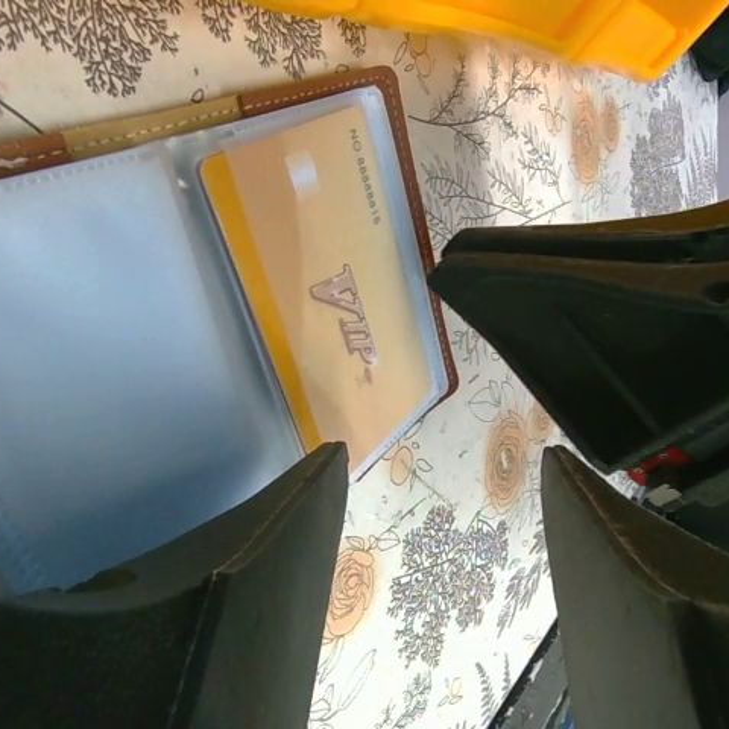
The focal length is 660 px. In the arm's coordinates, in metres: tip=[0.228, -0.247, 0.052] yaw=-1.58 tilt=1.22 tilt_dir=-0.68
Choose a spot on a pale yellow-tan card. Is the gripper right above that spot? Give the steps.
Pale yellow-tan card: at (296, 193)
Spot straight below the gripper: (326, 441)
Offset right in the picture ~ -0.015 m
Offset up in the picture ~ 0.060 m
Picture right, in the arm's axes = (cos(yaw), sin(yaw)) = (cos(-1.58), sin(-1.58)) = (-0.009, -1.000)
Picture up, in the arm's axes = (-sin(yaw), cos(yaw)) = (1.000, -0.009)
Move = offset right * picture right + offset up * picture up = -0.015 * (-0.009, -1.000) + 0.060 * (1.000, -0.009) = (0.060, 0.014) m
Goal = tip + move = (0.228, -0.247) + (0.060, 0.014) = (0.288, -0.233) m
Length of the move = sqrt(0.060**2 + 0.014**2) = 0.062 m
Lined up (within 0.02 m)? 0.062 >= 0.02, so no
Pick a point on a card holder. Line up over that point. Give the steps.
Card holder: at (46, 334)
Spot straight below the gripper: (326, 441)
Offset right in the picture ~ -0.071 m
Offset up in the picture ~ 0.026 m
Picture right, in the arm's axes = (cos(yaw), sin(yaw)) = (cos(-1.58), sin(-1.58)) = (-0.009, -1.000)
Picture up, in the arm's axes = (-sin(yaw), cos(yaw)) = (1.000, -0.009)
Move = offset right * picture right + offset up * picture up = -0.071 * (-0.009, -1.000) + 0.026 * (1.000, -0.009) = (0.027, 0.071) m
Goal = tip + move = (0.228, -0.247) + (0.027, 0.071) = (0.255, -0.176) m
Length of the move = sqrt(0.027**2 + 0.071**2) = 0.076 m
Lined up to begin with (within 0.02 m)? 0.076 >= 0.02, so no
